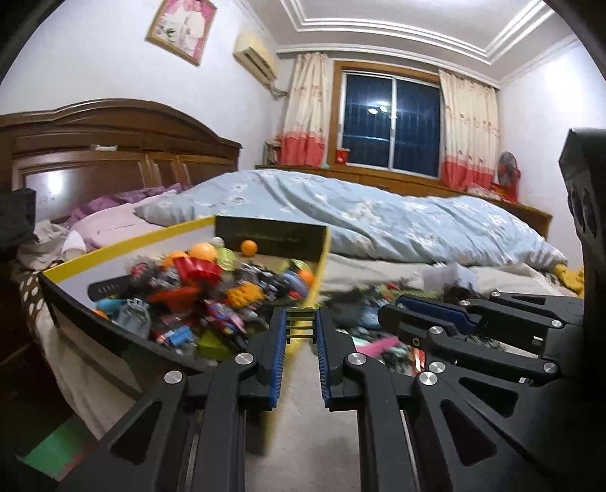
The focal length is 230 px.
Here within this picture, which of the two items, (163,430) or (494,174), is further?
(494,174)

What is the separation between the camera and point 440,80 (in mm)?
1957

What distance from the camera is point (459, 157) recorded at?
7.201 ft

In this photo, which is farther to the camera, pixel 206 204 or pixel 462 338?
pixel 206 204

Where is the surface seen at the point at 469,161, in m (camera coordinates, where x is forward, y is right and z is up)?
(2.183, 2.074, 1.157)

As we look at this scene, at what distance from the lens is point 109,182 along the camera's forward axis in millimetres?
708

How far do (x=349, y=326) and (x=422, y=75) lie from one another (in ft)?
10.91

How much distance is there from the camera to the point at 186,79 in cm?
109.8

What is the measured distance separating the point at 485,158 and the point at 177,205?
326.5 centimetres

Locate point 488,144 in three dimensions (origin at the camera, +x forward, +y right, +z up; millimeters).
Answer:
(2027, 2371, 1417)

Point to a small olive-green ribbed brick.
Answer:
(301,326)

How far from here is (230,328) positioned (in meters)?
0.18

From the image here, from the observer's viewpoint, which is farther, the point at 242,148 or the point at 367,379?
the point at 242,148

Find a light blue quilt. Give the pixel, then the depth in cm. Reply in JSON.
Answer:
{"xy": [379, 216], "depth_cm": 74.3}

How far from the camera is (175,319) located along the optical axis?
210mm

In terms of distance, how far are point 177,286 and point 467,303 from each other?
9.74 inches

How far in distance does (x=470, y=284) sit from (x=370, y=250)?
0.32 metres

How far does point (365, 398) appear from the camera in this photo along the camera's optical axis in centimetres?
6.0

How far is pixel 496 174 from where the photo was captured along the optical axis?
2089 millimetres

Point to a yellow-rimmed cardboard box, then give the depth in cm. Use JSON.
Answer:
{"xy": [125, 242], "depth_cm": 31.0}
